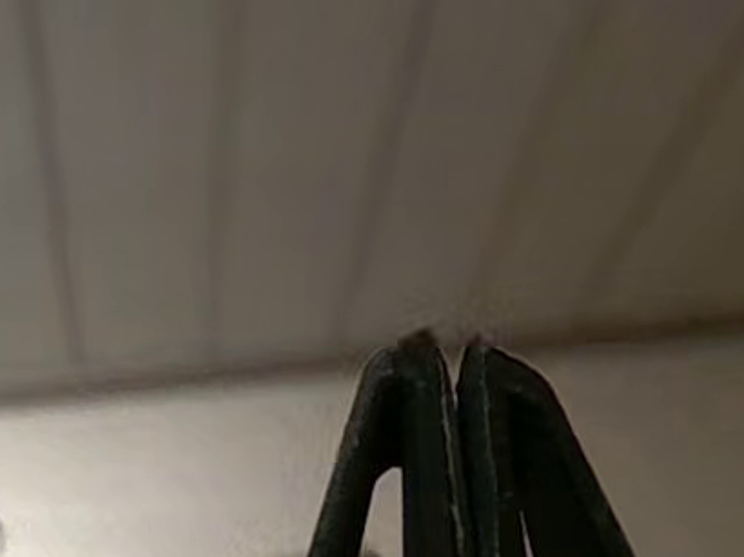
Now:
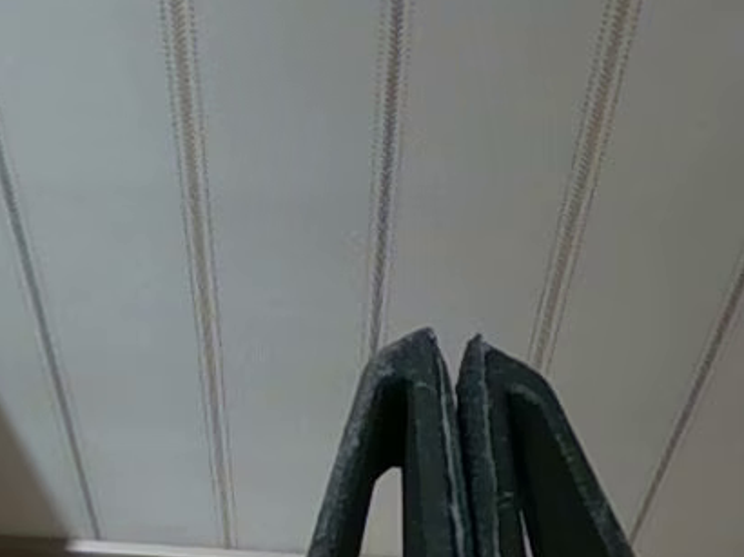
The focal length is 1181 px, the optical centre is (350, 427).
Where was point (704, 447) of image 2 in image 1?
[396, 217]
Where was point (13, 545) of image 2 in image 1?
out of view
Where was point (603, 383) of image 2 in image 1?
[290, 168]
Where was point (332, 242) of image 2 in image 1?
out of view
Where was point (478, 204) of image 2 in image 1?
out of view
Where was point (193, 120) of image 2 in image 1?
out of view
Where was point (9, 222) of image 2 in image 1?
out of view
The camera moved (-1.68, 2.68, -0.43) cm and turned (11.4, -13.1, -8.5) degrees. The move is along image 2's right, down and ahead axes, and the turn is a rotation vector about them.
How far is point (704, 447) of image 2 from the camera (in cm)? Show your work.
Same point in image 1: (396, 217)
Lens distortion: small
Without the rotation = (396, 217) rotated by (-11.4, 13.1, 8.5) degrees = (685, 481)
Disparity in y = 481 - 447 = 34 px
Pixels from centre = 481 - 427 = 54 px
Depth = (focal length × move down - pixels from centre × move ahead) / disparity = (1181 × 2.68 - 54 × (-0.43)) / 34 = (3165.08 - (-23.22)) / 34 = 3188.3 / 34 = 93.8 cm
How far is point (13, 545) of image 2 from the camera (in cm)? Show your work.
Same point in image 1: out of view, so can't triangulate
Estimated depth ≈ 114.1 cm
